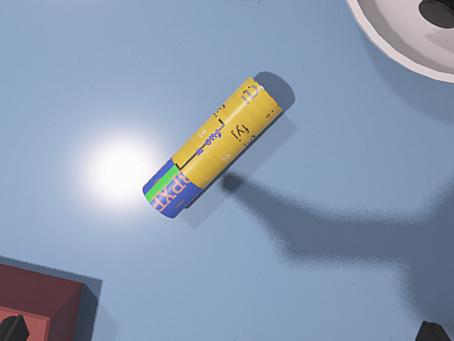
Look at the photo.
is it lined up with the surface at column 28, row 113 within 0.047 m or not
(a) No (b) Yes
a
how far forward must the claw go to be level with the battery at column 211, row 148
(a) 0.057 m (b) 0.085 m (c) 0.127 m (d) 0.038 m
b
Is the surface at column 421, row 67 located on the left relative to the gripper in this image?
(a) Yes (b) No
b
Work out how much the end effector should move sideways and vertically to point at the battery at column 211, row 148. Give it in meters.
left 0.006 m, up 0.003 m
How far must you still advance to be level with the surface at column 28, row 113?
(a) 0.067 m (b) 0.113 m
b
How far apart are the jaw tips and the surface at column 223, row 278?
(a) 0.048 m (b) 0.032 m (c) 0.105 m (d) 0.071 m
c
